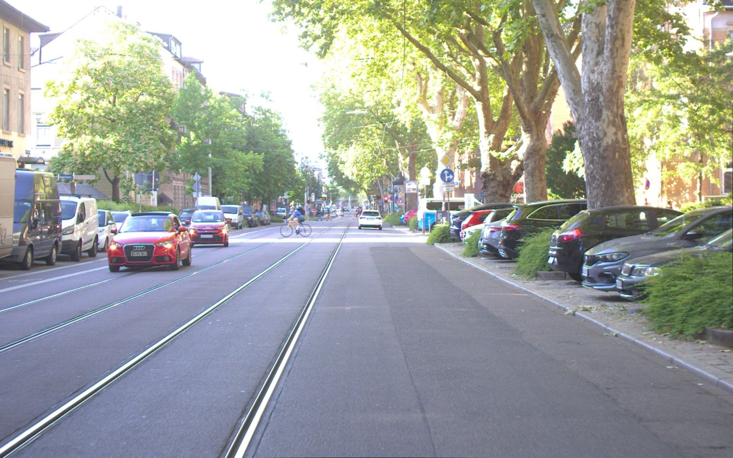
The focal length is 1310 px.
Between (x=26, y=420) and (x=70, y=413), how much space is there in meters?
0.34

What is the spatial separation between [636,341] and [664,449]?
6938 millimetres

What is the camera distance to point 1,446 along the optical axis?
8279 millimetres

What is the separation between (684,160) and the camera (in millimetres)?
71244

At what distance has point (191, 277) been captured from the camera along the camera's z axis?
28210mm

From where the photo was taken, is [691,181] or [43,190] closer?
[43,190]

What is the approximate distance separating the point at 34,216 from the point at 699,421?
2922cm

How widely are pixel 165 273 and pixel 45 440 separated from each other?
20927 mm

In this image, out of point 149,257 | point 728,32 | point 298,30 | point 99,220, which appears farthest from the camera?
point 728,32

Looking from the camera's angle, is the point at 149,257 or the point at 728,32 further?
the point at 728,32

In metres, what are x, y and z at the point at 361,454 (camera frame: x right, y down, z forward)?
(-0.01, 1.42, 8.11)

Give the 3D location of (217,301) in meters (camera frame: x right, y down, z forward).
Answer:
(-2.33, 1.22, 20.87)

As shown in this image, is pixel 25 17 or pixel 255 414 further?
pixel 25 17

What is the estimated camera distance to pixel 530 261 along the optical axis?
95.8 ft

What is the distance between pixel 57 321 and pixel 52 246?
19.5 metres

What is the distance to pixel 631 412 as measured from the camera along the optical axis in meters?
10.0

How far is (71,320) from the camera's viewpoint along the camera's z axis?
17.7 metres

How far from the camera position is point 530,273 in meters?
29.5

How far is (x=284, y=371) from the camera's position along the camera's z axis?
12.4 m

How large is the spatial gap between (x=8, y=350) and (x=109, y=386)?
3350 millimetres

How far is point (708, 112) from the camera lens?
61.6 metres

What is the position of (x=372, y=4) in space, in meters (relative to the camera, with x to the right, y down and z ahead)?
(0.31, -7.89, 47.32)

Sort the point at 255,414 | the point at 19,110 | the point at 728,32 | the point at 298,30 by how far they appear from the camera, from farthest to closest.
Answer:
the point at 728,32 → the point at 19,110 → the point at 298,30 → the point at 255,414
